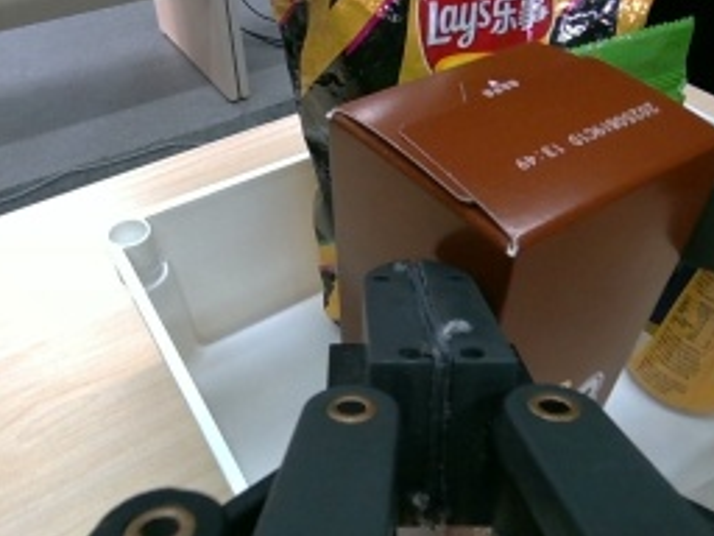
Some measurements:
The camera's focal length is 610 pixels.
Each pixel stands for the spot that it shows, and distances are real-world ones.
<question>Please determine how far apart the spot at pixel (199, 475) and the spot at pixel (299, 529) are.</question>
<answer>Best guess: 226 millimeters.</answer>
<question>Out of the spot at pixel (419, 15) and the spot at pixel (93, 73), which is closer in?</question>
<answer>Looks like the spot at pixel (419, 15).</answer>
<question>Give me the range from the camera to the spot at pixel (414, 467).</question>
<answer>80 millimeters, roughly.</answer>
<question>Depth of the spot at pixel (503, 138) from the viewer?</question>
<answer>The spot at pixel (503, 138) sits about 92 millimeters away.</answer>
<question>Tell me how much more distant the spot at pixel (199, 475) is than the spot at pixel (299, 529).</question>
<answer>207 millimeters, approximately.</answer>
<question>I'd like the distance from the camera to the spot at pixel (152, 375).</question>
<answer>Looks like 295 millimeters.</answer>
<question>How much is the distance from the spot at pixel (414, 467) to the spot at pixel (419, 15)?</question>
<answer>About 167 millimeters apart.</answer>
